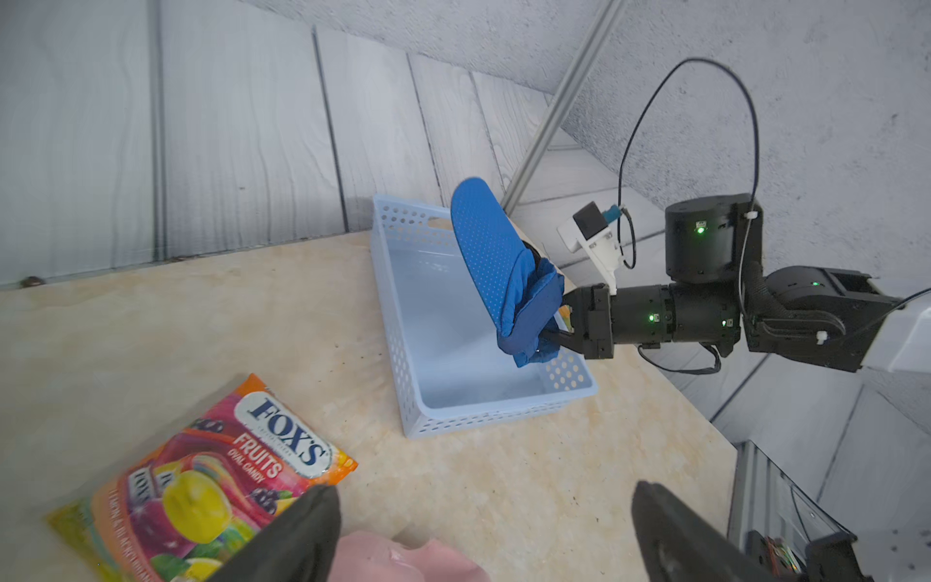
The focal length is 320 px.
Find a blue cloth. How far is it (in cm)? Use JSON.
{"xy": [519, 285], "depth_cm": 27.4}
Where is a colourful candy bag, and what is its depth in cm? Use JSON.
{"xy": [166, 522], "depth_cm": 22.4}
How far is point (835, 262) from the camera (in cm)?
50.2
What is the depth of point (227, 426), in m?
0.27
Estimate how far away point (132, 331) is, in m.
0.31
